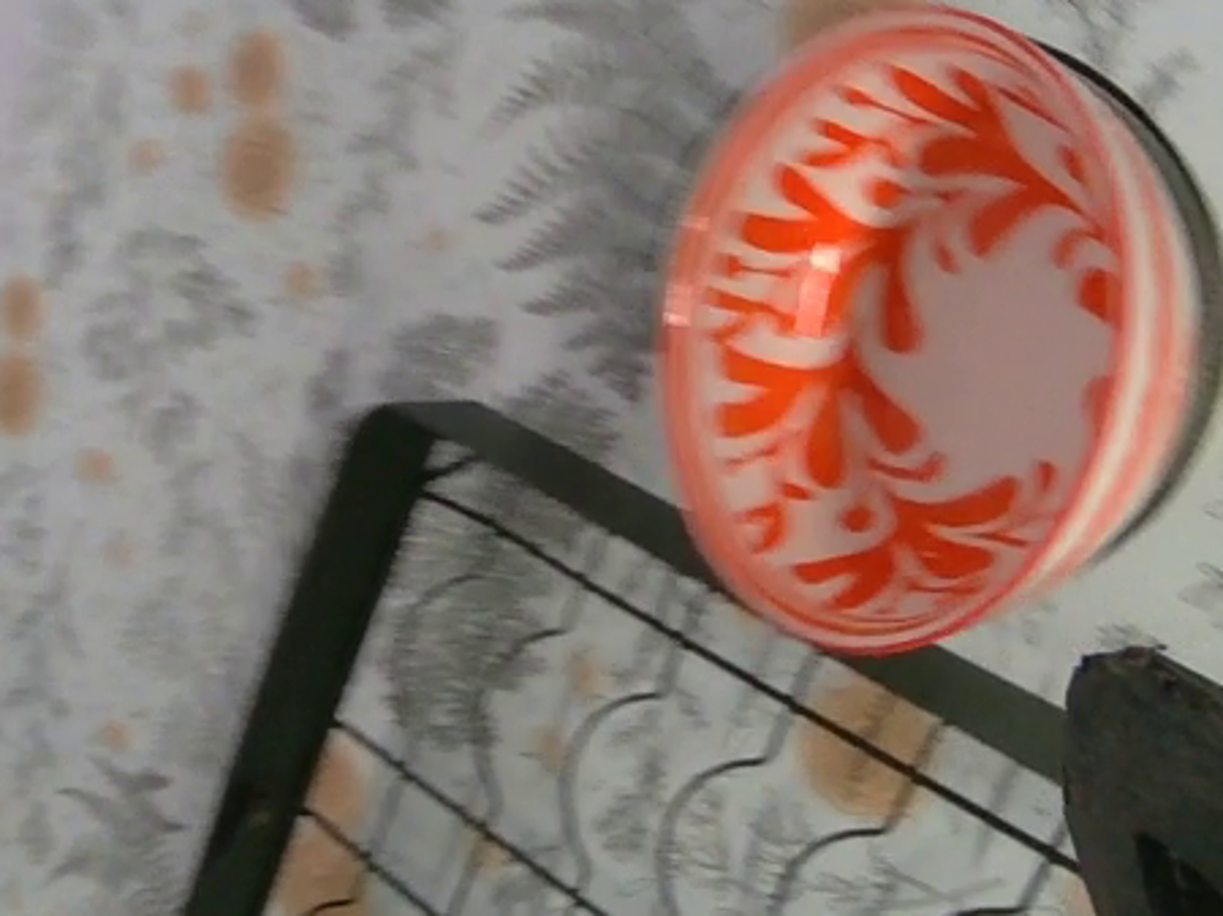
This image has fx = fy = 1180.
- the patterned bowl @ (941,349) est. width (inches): 4.5
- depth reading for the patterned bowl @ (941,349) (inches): 9.8
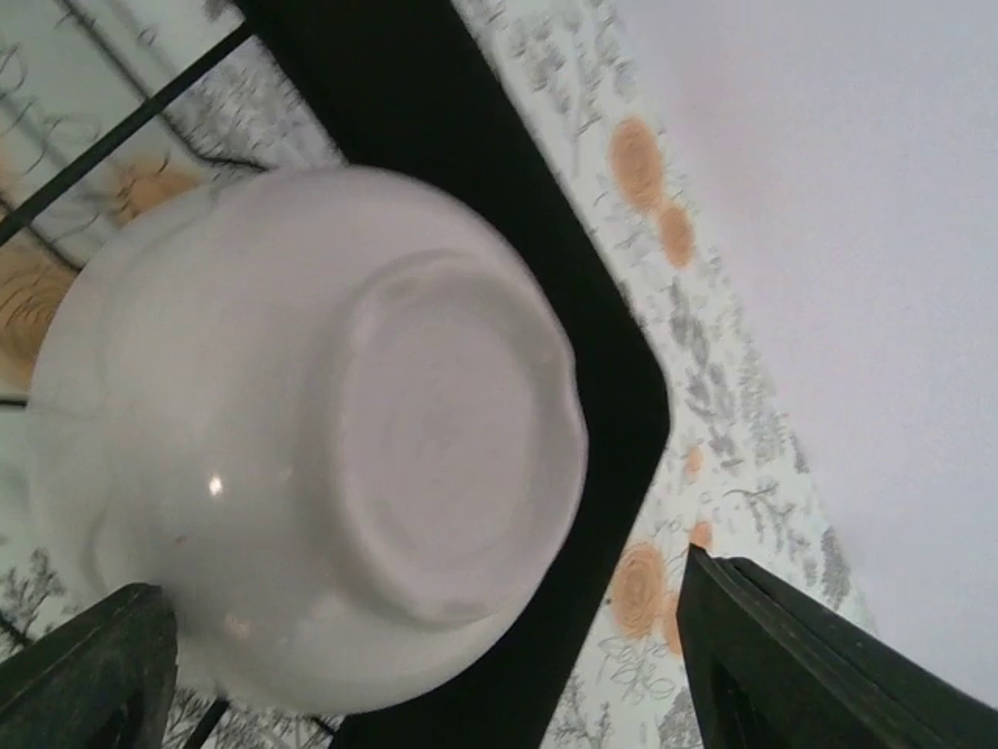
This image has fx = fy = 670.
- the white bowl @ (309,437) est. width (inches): 3.7
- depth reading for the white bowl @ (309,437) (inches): 3.6
